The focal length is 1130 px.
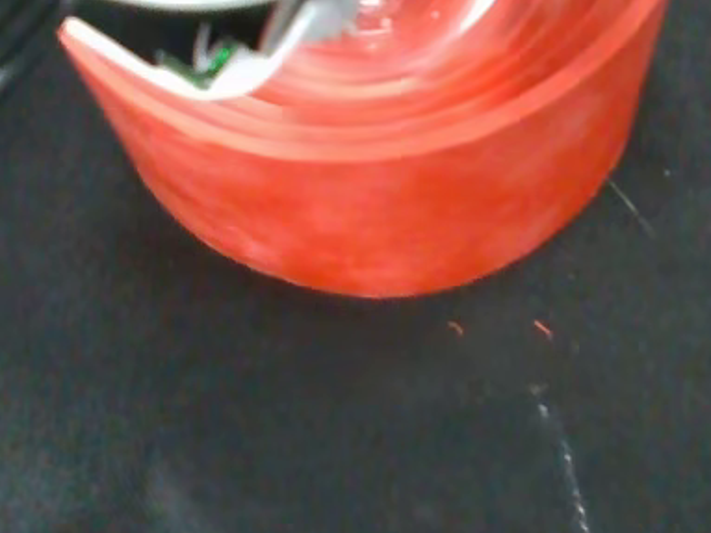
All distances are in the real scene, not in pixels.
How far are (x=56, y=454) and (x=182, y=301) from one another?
30 mm

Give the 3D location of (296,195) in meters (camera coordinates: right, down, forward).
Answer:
(-0.008, -0.009, 0.152)

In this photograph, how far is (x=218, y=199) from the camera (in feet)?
0.534

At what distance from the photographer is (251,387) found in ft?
0.590

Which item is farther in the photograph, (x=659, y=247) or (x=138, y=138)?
(x=659, y=247)

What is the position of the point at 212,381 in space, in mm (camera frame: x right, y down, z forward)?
(-23, 18, 181)

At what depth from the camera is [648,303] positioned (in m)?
0.180

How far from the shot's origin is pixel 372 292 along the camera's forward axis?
182 mm

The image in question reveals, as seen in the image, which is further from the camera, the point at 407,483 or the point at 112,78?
the point at 407,483

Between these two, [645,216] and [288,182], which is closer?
[288,182]

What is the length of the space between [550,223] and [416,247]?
26 mm

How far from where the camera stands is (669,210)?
18.6cm

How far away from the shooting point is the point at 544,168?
159 mm

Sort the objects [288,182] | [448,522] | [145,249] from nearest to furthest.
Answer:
[288,182] < [448,522] < [145,249]

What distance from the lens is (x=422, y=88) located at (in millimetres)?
160

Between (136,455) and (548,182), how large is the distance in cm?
7.6

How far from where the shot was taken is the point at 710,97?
0.193m

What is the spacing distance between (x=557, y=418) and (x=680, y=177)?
4.7cm

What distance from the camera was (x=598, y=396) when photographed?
175 mm

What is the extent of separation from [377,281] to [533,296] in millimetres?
26

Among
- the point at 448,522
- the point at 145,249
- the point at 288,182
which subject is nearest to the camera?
the point at 288,182

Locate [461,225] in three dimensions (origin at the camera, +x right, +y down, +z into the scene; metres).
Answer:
(0.015, -0.006, 0.164)
